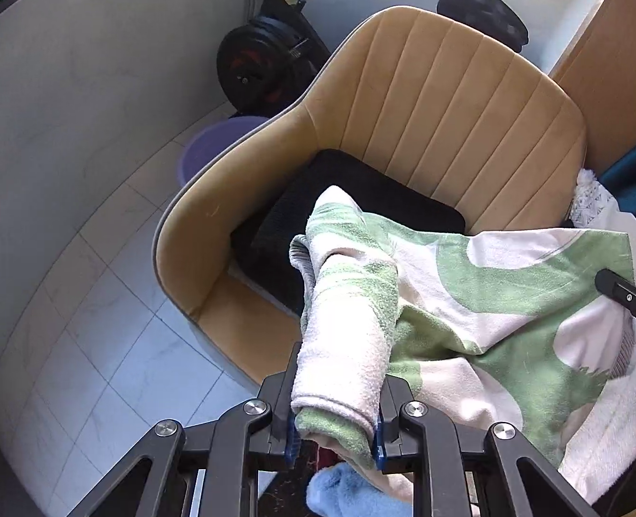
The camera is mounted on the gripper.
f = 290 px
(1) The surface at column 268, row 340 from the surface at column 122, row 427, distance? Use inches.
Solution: About 27.2 inches.
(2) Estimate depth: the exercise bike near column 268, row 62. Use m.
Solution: Close to 0.787 meters.
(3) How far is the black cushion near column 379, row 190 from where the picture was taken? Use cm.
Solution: The depth is 38.7 centimeters.
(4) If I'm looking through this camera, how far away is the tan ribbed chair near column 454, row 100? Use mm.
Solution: 323 millimeters from the camera.
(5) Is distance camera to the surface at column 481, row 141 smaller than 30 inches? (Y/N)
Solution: Y
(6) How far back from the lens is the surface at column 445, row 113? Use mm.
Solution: The camera is 340 millimeters from the surface at column 445, row 113.
